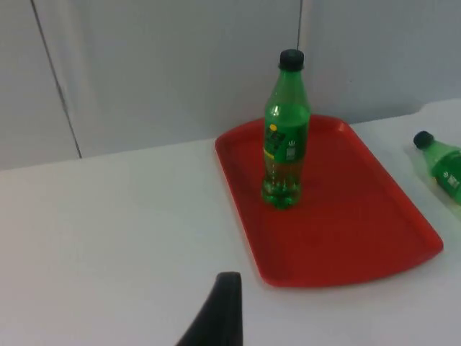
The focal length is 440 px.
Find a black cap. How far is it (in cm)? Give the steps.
Location: (292, 58)
Edge pixels: (279, 60), (303, 60)
Size in pixels = 303 - 279 = 24 px
True size: about 2.8 cm
Depth = focal length * true size / size in pixels = 440 * 2.8 / 24 = 51.3 cm
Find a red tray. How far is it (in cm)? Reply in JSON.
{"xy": [354, 230], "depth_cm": 63.6}
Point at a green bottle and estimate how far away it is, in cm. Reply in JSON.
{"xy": [442, 156], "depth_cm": 68.9}
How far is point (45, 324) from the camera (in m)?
0.529
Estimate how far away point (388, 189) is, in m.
0.699
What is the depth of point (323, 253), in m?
0.604
